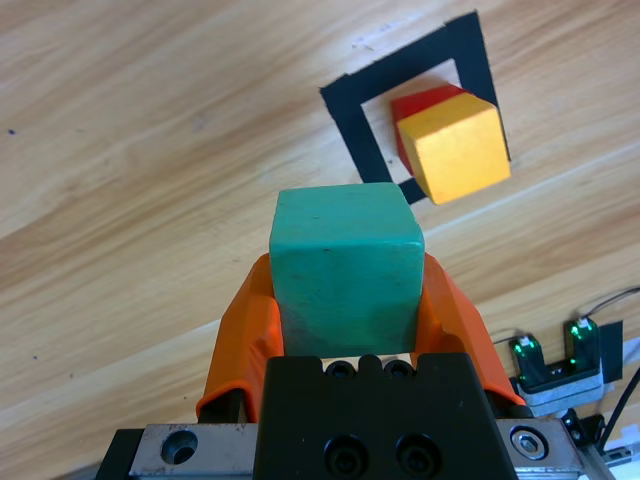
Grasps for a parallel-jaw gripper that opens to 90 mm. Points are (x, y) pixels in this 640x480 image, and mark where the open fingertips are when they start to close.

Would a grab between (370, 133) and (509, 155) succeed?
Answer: Yes

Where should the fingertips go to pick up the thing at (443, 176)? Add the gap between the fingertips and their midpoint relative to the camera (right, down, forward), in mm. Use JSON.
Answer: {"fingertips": [[364, 162], [524, 123]], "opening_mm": 89, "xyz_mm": [69, -55, 216]}

